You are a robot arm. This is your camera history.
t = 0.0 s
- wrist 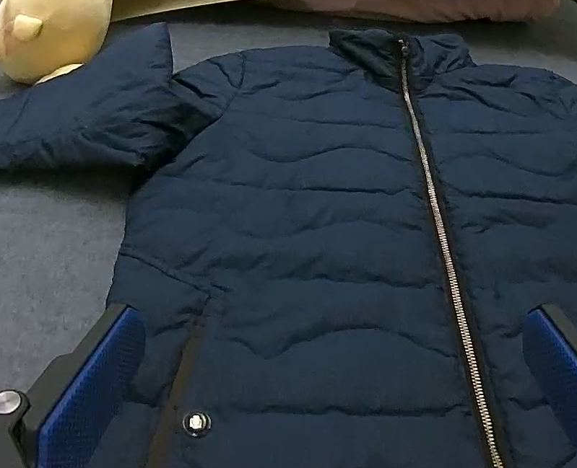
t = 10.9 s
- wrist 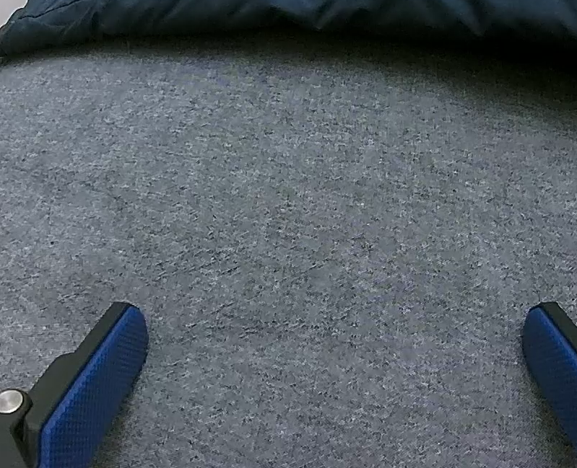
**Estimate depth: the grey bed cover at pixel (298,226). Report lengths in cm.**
Maybe 12.4 cm.

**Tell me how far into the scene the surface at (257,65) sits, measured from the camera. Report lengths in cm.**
The surface at (257,65) sits about 16.5 cm away.

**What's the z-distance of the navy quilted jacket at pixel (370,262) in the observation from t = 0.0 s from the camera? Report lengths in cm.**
About 30.1 cm.

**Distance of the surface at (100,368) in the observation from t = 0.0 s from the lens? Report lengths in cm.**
Roughly 9.3 cm from the viewpoint.

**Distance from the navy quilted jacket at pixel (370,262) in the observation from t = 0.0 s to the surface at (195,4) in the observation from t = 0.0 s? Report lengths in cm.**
Somewhere around 53.3 cm.

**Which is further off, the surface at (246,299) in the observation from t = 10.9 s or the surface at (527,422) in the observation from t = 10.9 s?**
The farther one is the surface at (246,299) in the observation from t = 10.9 s.

